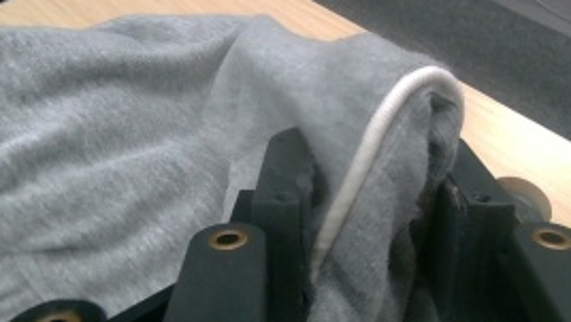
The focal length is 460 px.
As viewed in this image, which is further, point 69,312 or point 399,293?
point 399,293

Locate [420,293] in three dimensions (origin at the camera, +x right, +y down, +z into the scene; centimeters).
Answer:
(2.7, 2.6, 9.2)

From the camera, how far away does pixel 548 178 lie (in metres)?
0.350

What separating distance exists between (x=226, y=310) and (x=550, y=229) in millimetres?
50

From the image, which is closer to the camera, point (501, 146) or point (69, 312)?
point (69, 312)

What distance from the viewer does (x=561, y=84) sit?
121.7 cm

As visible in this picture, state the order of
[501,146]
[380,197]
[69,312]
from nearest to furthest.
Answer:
[69,312] → [380,197] → [501,146]

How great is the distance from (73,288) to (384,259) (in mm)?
74

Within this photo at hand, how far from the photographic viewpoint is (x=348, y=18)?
1426 mm

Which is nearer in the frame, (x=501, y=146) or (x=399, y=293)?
(x=399, y=293)

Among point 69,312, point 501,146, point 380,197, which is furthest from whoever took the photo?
point 501,146

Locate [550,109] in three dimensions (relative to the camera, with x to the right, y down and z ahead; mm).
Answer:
(706, -135, 1174)

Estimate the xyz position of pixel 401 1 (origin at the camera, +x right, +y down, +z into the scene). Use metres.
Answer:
(0.378, -0.518, 1.449)

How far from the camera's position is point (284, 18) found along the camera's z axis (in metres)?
0.486

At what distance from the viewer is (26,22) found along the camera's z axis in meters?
0.504

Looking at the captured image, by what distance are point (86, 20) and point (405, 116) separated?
502 mm

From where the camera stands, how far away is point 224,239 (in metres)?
0.072

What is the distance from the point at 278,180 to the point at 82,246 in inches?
2.39

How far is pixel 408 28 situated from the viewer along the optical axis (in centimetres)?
137.8

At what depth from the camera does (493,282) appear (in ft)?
0.249

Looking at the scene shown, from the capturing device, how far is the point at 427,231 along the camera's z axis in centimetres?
8.8

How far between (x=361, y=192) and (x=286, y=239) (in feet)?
0.052
